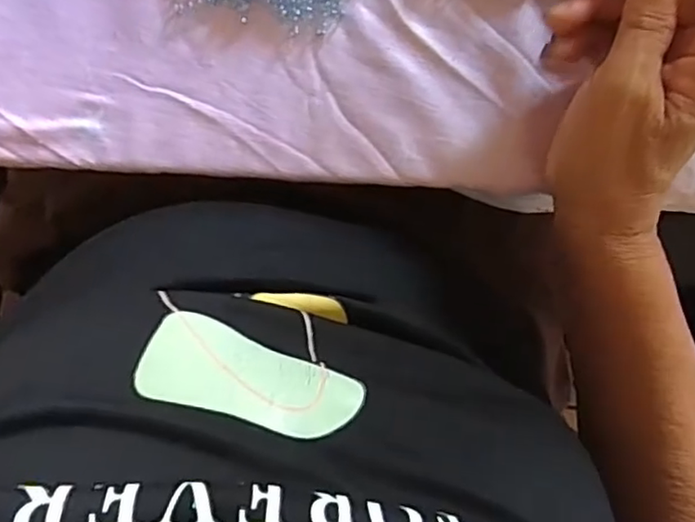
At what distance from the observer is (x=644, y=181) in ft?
0.798

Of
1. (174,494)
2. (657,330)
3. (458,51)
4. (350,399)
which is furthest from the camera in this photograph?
(458,51)

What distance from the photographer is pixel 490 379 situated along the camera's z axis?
28.5 centimetres

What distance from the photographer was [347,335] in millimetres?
271

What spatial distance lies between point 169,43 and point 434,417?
0.220m

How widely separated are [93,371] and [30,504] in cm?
5.4

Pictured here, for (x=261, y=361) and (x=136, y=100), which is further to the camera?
(x=136, y=100)

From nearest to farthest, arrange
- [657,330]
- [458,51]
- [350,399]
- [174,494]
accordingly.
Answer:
1. [174,494]
2. [350,399]
3. [657,330]
4. [458,51]

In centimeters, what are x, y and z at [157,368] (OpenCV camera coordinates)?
(-6.5, 3.6, 22.9)

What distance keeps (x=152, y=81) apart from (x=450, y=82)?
0.495ft

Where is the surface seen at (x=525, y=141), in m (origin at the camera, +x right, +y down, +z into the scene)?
(0.092, -0.061, 0.304)

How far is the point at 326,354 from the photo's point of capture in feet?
0.849

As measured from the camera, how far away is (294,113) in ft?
1.033

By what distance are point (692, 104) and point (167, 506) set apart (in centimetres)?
23.1

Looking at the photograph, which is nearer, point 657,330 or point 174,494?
point 174,494

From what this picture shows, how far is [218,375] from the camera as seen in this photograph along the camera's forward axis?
230 millimetres

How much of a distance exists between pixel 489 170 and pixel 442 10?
0.279 feet

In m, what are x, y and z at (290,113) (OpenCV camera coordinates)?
(-0.028, -0.076, 0.315)

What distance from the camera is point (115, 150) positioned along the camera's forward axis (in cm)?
32.9

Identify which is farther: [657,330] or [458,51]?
[458,51]

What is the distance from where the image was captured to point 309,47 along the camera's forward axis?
307 millimetres

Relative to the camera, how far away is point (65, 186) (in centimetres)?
41.6

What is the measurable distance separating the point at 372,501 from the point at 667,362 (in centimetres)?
16.2
